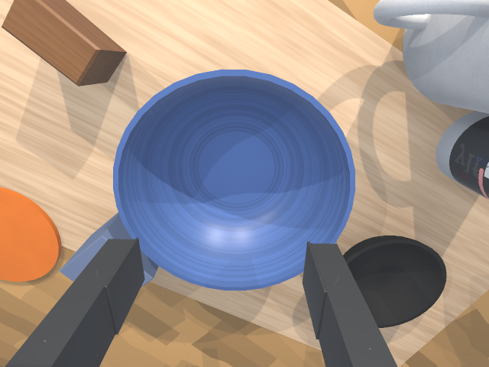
Should the TCP slide left or right to align with the coaster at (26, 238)?
Left

The distance from the gripper fingertips to the block at (64, 40) is what? Write numbers in words.
Fourteen centimetres

Forward gap along the gripper's axis between gripper tips and the bowl at (396, 277)? Write numbers in words.
Nine centimetres

hmm, the bowl at (396, 277)... left of my hand or right?
Right

